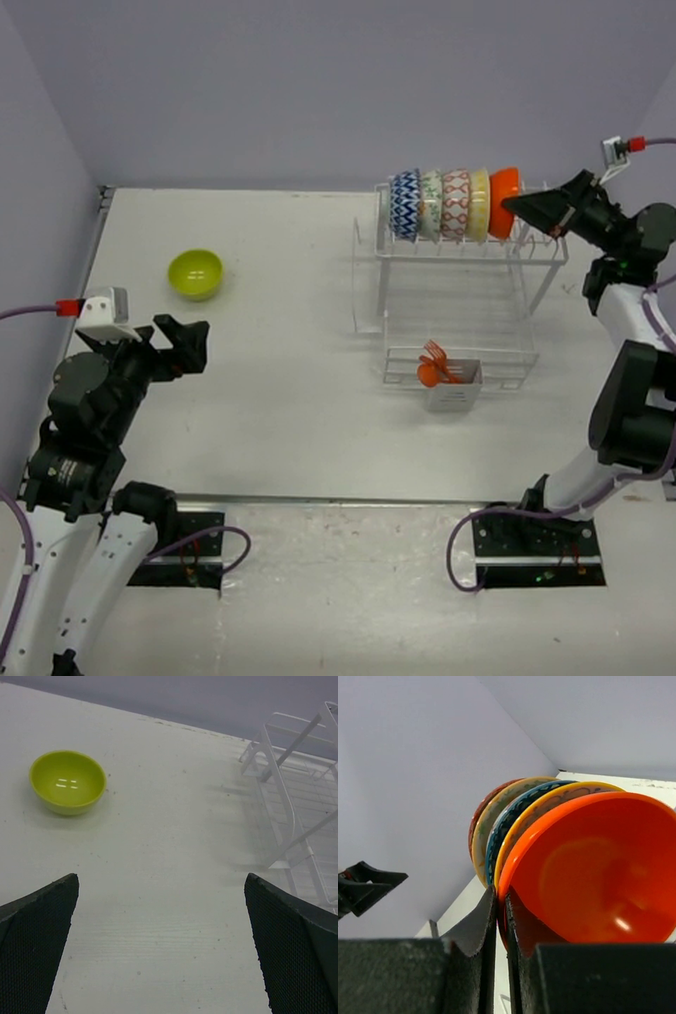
- true distance the plain orange bowl @ [605, 865] to pixel [670, 702]: 417 mm
- pixel [475, 903] to the plain orange bowl @ [605, 865] depth separation: 691 mm
- pixel [441, 808] range from camera: 933 mm
- camera-to-pixel [567, 757] distance: 885 mm
- nearest to cam (pixel [364, 714]|pixel [456, 880]): Pixel [364, 714]
- pixel [442, 919] depth value: 973 mm
